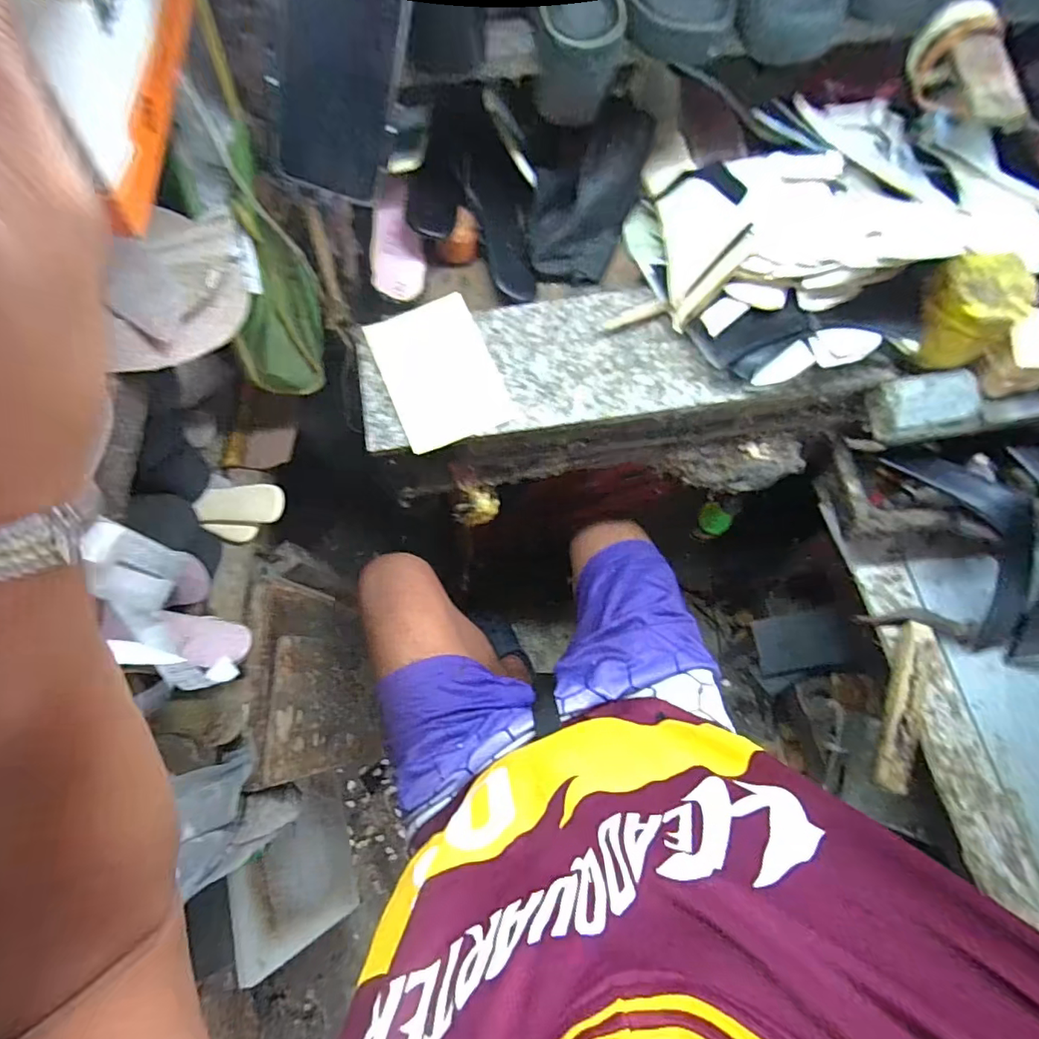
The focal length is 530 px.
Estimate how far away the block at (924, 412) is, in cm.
58.5
